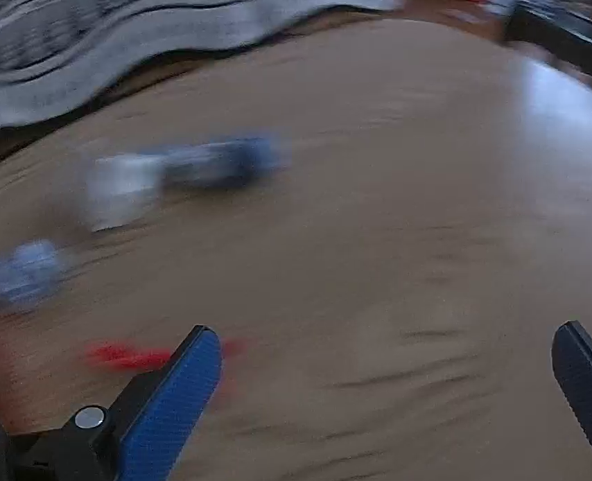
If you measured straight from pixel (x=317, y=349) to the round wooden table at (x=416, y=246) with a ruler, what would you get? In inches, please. 3.5
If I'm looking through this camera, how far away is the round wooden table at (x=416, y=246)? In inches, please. 9.7
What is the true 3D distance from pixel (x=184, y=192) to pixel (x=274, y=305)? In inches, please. 4.9
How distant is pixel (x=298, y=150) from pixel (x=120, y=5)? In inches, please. 27.4
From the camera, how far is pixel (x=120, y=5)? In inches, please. 29.0
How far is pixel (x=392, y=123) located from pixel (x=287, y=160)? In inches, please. 3.7
